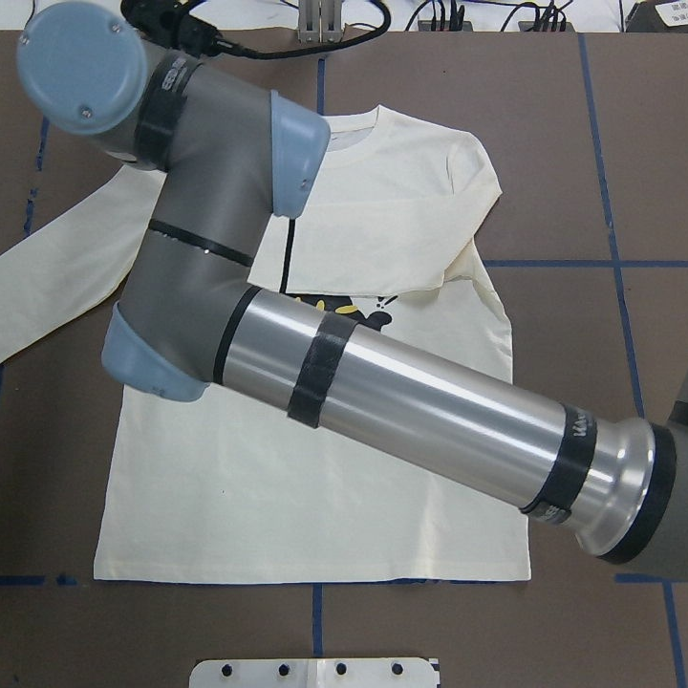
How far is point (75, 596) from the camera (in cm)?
74.5
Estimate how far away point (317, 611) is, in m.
0.743
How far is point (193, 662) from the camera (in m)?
0.722
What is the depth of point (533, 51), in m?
1.030
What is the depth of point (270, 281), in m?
0.884
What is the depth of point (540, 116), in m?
0.986
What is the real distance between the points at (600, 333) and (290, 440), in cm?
42.1
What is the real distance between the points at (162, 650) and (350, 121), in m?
0.746
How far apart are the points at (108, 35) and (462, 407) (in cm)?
30.7
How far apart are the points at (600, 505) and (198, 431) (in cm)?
52.2
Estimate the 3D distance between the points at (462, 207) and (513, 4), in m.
0.516
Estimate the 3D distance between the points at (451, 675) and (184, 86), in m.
0.640
